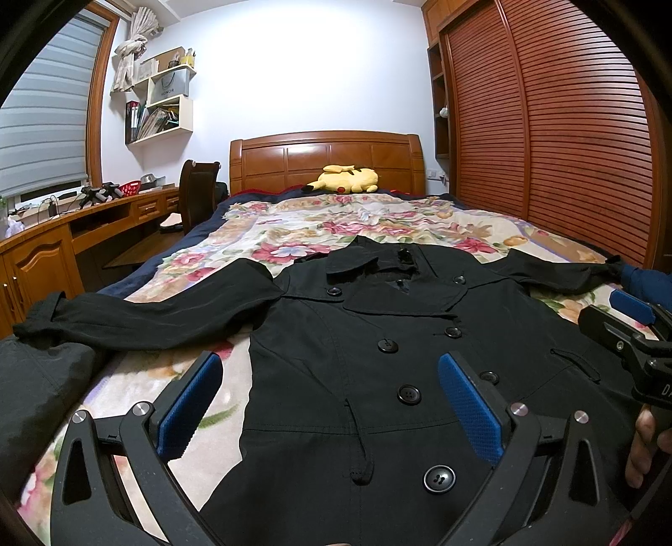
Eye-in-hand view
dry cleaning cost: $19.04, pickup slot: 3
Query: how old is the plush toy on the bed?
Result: there's no way to tell its age from a photo.
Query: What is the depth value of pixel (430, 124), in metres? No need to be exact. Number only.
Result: 1.61
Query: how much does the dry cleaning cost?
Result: $19.04
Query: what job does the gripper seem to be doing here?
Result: it looks like it's handling or folding a piece of clothing laid out on the bed.
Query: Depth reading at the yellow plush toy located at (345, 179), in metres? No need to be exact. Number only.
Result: 1.50
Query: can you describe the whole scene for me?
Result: it's a bedroom with a black buttoned coat spread out on a bed with floral bedding, and black gripper jaws with blue pads in the foreground. a yellow plush toy sits by the wooden headboard. there's a wooden desk and a window on the left, and a big slatted wooden wardrobe on the right.
